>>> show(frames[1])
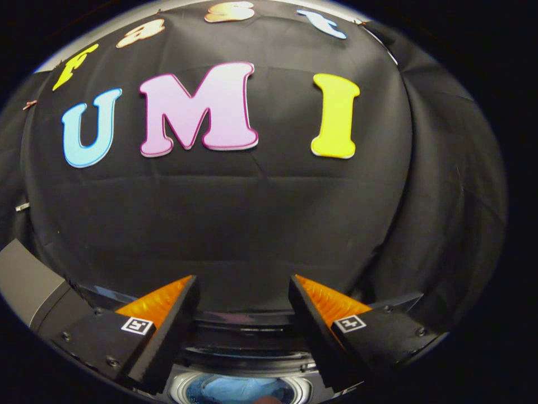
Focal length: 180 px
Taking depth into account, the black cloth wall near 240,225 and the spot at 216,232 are 8 cm apart.
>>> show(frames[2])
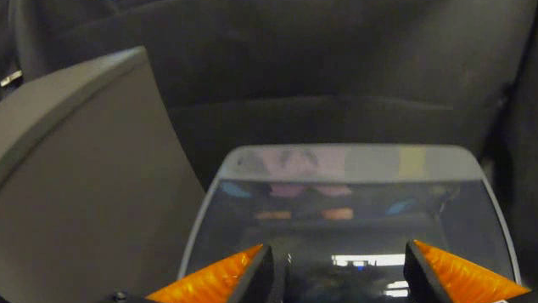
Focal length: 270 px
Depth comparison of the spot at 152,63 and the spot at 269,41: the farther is the spot at 152,63.
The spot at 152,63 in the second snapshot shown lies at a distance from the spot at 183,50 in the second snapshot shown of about 13 cm.
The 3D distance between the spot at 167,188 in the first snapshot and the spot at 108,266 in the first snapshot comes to 63 cm.
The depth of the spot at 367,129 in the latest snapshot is 78 cm.
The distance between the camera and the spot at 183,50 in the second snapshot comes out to 72 cm.
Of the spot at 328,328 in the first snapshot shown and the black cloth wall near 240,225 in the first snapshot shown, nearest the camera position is the spot at 328,328 in the first snapshot shown.
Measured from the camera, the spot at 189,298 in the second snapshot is 10 cm away.
